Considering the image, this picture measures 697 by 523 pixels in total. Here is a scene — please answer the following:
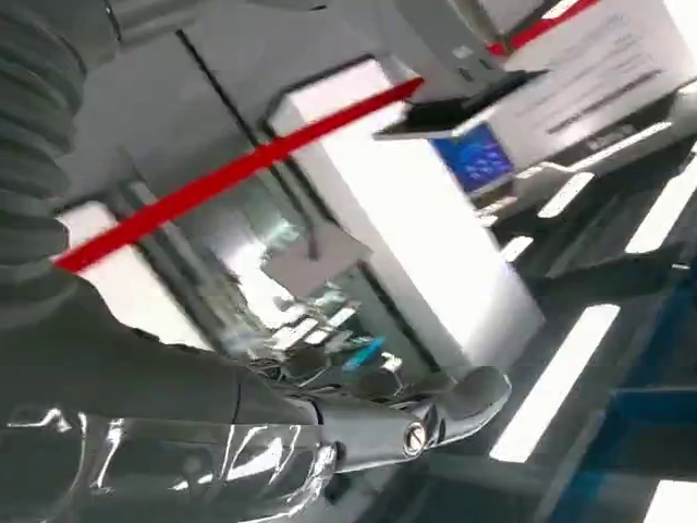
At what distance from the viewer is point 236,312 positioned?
3.33m

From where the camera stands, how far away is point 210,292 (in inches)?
129.23

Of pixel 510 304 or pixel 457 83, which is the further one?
pixel 510 304

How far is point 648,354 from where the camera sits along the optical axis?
2.35 meters

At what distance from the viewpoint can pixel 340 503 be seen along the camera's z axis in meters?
2.98

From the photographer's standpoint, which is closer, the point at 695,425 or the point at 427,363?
the point at 695,425

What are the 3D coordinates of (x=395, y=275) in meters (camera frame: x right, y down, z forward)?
(0.367, 0.105, 3.579)

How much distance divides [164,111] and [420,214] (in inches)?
73.74

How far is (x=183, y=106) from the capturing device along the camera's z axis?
2.75 metres

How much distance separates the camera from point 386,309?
12.877 feet

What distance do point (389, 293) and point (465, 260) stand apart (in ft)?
2.18

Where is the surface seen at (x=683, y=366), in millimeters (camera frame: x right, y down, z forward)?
(1752, 552, 2300)

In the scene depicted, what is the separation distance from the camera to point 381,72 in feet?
12.22

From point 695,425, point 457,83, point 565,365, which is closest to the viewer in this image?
point 457,83

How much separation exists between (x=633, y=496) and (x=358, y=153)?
8.705 feet

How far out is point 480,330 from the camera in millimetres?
3605

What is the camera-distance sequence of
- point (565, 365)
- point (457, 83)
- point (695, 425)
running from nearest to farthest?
point (457, 83) → point (695, 425) → point (565, 365)

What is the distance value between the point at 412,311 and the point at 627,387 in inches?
67.28

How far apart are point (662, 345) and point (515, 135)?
4.58 m

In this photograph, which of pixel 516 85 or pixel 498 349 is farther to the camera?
pixel 498 349

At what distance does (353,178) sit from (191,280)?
132.4 cm

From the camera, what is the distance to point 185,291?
3251 mm

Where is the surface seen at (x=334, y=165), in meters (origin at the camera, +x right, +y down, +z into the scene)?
(-0.091, -0.689, 3.392)
